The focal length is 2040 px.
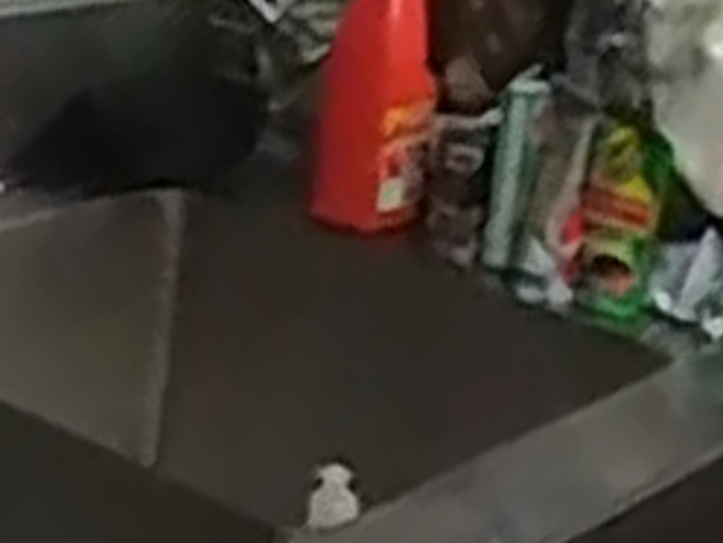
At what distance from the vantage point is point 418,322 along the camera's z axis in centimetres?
167.7

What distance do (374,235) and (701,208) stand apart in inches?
10.55

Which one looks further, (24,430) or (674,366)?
(674,366)

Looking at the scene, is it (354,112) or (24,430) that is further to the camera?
(354,112)

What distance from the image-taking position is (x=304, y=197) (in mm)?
1739

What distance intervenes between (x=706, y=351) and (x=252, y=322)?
1.243 ft

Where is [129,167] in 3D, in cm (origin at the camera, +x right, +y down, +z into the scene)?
(-19.0, -8.5, 167.2)

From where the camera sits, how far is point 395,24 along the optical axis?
1.71 metres

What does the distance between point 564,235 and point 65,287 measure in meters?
0.41

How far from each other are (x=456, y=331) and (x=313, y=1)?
47.0 cm

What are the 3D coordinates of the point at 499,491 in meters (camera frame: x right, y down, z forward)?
(0.106, 0.169, 1.566)

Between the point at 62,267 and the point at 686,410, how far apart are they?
0.52 metres

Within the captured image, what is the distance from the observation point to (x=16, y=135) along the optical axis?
165.2 centimetres

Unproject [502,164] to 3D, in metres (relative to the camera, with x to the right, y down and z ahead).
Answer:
(0.115, -0.087, 1.681)

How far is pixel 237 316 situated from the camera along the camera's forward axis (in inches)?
67.53

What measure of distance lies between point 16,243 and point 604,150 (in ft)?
1.56

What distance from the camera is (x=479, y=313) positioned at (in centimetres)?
164.8

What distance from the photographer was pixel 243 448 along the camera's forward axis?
1757 millimetres

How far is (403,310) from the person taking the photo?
1674 mm

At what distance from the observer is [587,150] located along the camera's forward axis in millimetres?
1597

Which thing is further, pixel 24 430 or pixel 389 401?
pixel 389 401
